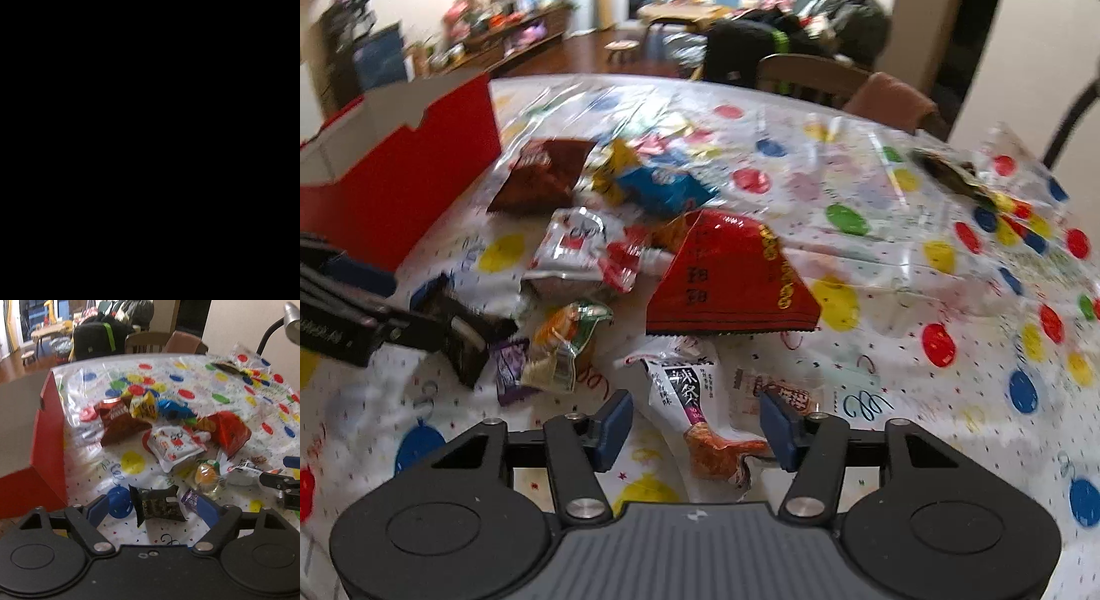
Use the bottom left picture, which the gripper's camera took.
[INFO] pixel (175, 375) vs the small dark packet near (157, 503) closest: The small dark packet near (157, 503)
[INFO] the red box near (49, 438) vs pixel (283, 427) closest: The red box near (49, 438)
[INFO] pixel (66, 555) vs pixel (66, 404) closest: Pixel (66, 555)
